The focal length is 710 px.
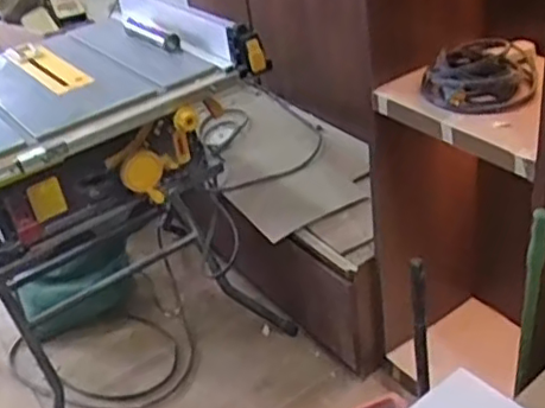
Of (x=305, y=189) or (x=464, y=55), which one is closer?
(x=464, y=55)

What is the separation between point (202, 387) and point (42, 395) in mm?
497

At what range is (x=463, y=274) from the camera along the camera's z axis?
1.776 meters

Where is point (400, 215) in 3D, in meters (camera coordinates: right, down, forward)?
(0.294, 0.026, 1.634)

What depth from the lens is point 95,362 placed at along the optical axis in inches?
79.03

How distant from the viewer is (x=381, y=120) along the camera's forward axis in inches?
57.97

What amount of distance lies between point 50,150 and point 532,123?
0.921m

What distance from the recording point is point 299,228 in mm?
1835

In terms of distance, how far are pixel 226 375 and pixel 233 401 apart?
0.339ft

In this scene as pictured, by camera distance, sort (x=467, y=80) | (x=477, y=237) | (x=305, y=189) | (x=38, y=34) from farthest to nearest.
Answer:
(x=38, y=34) → (x=305, y=189) → (x=477, y=237) → (x=467, y=80)

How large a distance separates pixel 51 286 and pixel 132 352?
0.326m

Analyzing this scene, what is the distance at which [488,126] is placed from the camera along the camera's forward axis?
129.1cm

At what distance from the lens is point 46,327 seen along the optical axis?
213.2 centimetres

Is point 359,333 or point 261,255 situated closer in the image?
point 359,333

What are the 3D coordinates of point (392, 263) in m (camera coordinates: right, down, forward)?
(0.289, 0.145, 1.722)

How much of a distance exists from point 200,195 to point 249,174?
0.251m

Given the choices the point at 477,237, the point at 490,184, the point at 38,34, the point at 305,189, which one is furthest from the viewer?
the point at 38,34

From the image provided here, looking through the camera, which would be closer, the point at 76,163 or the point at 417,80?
the point at 417,80

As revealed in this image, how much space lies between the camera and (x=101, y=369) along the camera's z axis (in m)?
2.005

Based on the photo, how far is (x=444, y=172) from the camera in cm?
150.0

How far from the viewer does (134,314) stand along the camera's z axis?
7.402 ft

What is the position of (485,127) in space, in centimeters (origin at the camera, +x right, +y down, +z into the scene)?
(38.3, -13.8, 128.8)

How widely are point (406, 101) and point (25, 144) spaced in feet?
2.526
